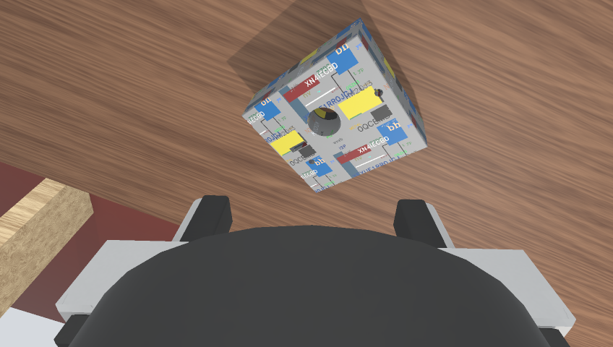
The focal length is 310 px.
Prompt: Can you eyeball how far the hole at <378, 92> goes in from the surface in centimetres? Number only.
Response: 0.7

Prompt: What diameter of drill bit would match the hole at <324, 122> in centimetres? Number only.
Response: 2.4

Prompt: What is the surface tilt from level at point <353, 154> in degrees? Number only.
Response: 0

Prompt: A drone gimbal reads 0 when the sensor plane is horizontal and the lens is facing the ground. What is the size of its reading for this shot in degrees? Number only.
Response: 44

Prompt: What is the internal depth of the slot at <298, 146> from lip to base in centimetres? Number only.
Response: 0.7

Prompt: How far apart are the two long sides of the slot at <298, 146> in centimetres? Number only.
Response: 0.5

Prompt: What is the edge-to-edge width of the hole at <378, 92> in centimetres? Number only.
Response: 0.5

